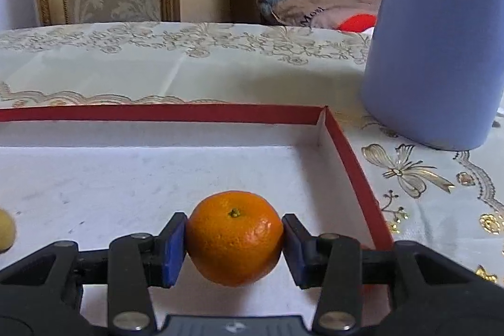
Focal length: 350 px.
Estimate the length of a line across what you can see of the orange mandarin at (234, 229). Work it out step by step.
Physical size ≈ 3.7 cm
Opposite edges: (234, 190), (234, 287)
Size in the image = 287 - 190 = 97 px
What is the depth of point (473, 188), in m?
0.229
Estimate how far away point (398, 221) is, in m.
0.204
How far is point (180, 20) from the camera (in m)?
1.077
